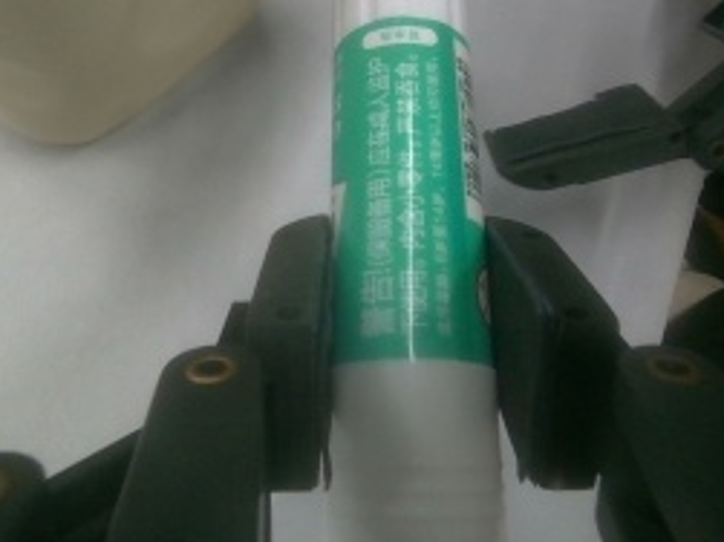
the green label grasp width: 0.020 m
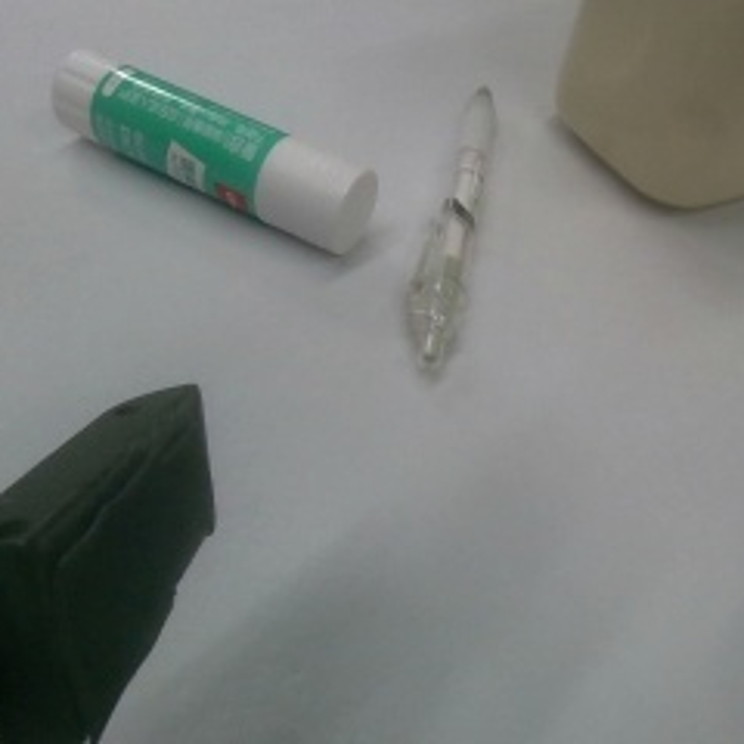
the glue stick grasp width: 0.023 m
